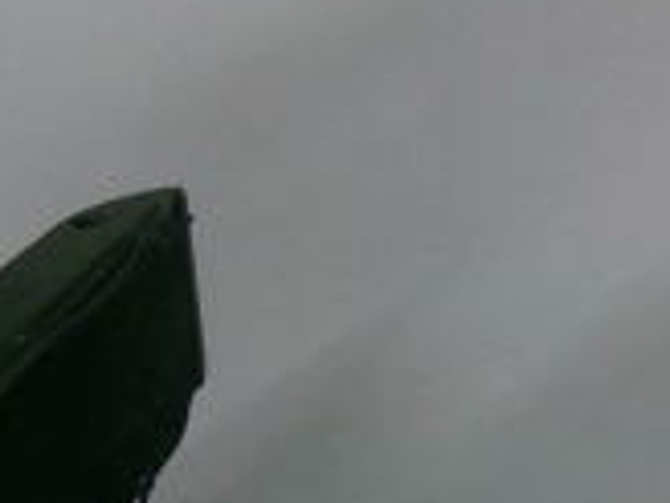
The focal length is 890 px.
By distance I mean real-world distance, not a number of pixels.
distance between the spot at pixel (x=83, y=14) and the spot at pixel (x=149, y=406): 10 cm
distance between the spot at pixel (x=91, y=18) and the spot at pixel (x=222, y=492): 9 cm
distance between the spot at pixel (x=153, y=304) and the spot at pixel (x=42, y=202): 7 cm
